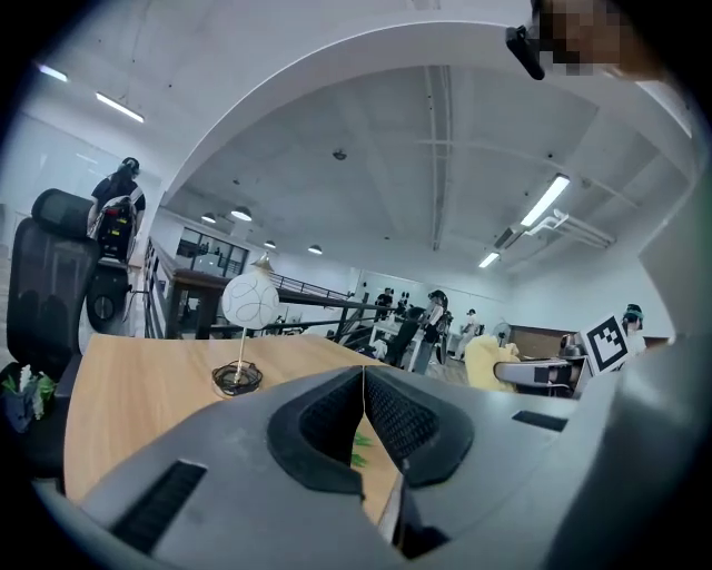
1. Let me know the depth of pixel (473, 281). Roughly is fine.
4.5 m
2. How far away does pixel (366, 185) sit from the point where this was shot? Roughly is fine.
3.3 m
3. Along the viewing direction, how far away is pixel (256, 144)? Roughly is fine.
2.5 m
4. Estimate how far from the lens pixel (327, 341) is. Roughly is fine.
1.1 m
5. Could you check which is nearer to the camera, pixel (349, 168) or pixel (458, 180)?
pixel (458, 180)
